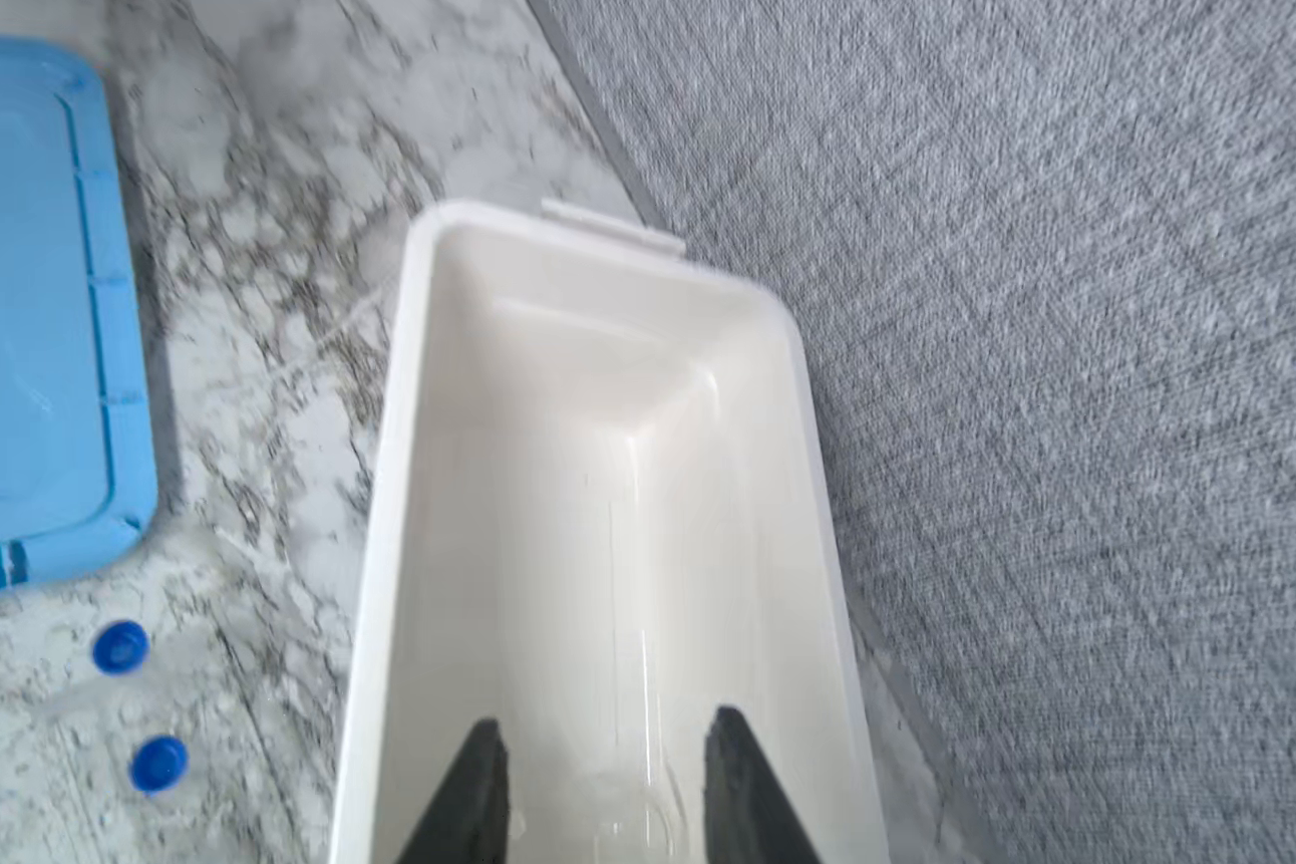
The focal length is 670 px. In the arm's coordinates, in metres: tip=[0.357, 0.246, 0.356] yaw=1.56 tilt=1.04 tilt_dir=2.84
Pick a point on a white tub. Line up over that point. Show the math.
White tub: pixel (391, 420)
Spot straight below the gripper: (366, 770)
Error right in the picture ≈ -0.009 m (measured parallel to the ground, though from here the point appears right of the landing spot)
Error up in the picture ≈ 0.120 m
Picture right, in the arm's axes = (cos(yaw), sin(yaw)) = (cos(1.56), sin(1.56)) = (0.011, 1.000)
Picture up, in the arm's axes = (-sin(yaw), cos(yaw)) = (-1.000, 0.011)
Move = error right × picture right + error up × picture up = -0.009 × (0.011, 1.000) + 0.120 × (-1.000, 0.011) = (-0.120, -0.008) m
New position = tip + move = (0.357, 0.246) + (-0.120, -0.008) = (0.237, 0.238) m
Length of the move = √((-0.120)² + (-0.008)²) = 0.120 m
Lined up before the move (within 0.02 m)? 0.120 ≥ 0.02, so no
